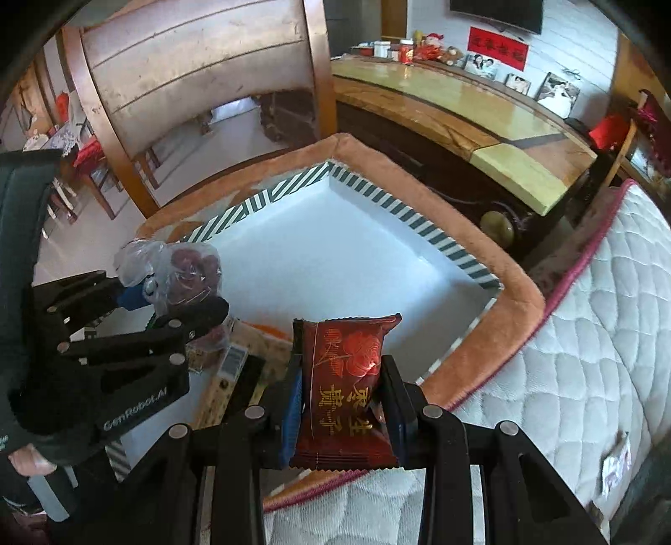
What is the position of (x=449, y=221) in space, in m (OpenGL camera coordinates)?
(0.124, 0.084, -0.258)

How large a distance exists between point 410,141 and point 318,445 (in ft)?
1.882

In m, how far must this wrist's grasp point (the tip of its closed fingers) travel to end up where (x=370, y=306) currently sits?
0.088

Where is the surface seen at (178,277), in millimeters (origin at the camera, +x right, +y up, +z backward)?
(-99, 13, -140)

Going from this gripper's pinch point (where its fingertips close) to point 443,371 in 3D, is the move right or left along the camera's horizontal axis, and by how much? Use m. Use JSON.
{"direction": "right", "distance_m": 0.080}

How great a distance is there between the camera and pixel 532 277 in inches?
11.57

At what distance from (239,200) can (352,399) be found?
29.6 centimetres

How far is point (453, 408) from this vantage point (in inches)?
7.39

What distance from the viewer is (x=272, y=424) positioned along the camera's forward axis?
74mm

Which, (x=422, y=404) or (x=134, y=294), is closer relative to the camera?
(x=422, y=404)

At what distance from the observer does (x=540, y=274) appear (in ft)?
0.933

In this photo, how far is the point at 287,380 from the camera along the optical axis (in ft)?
0.313

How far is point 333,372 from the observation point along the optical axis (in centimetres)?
10.1

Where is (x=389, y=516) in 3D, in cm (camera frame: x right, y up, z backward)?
(4.1, -17.1, -14.5)

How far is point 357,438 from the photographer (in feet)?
0.301

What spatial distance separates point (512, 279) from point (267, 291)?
234 millimetres

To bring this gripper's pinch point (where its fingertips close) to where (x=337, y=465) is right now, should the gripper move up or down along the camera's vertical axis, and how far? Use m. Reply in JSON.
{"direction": "down", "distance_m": 0.030}

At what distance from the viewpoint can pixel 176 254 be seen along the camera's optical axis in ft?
0.462

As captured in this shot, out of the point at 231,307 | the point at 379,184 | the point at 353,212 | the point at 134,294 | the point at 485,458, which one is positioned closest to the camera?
the point at 485,458

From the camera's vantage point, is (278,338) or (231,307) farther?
(231,307)

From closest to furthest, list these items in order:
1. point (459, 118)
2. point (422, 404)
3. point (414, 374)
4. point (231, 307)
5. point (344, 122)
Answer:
point (422, 404) < point (414, 374) < point (231, 307) < point (459, 118) < point (344, 122)

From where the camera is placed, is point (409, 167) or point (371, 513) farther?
point (409, 167)

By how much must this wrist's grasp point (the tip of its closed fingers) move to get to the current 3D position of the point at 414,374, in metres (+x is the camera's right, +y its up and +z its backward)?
(0.054, -0.019, -0.046)

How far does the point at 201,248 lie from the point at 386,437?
0.151m

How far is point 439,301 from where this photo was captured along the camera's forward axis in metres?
0.207

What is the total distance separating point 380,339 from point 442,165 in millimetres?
487

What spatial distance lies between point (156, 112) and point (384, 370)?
0.406 metres
